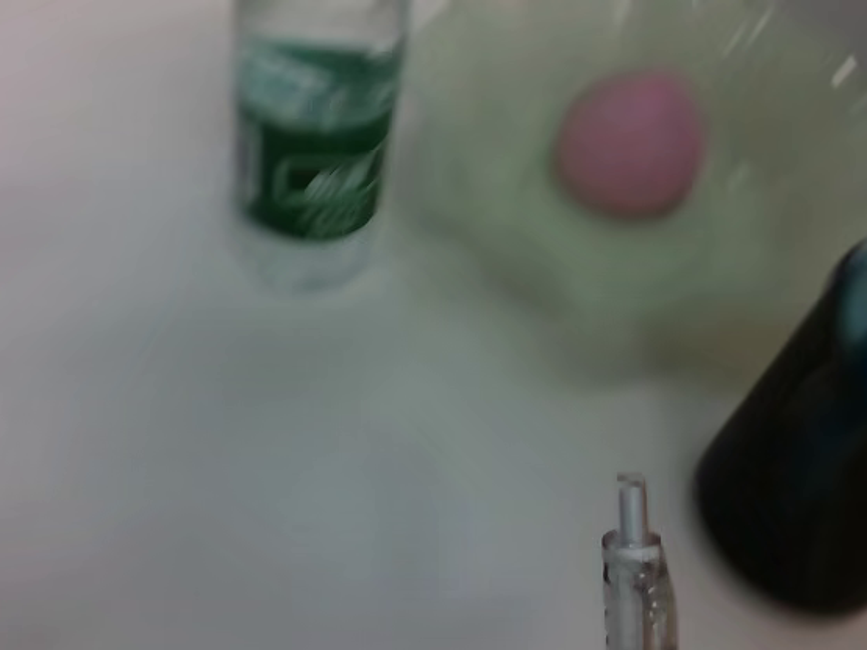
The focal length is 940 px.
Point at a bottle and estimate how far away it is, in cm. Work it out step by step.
Position in the image: (317, 61)
Edges: (238, 146), (386, 146)
Size in the image = 386 - 238 = 148 px
True size ≈ 5.3 cm
Depth = focal length × true size / size in the image = 940 × 5.3 / 148 = 33.7 cm
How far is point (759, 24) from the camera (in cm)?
45.0
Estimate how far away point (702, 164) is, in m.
0.456
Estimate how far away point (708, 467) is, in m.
0.346
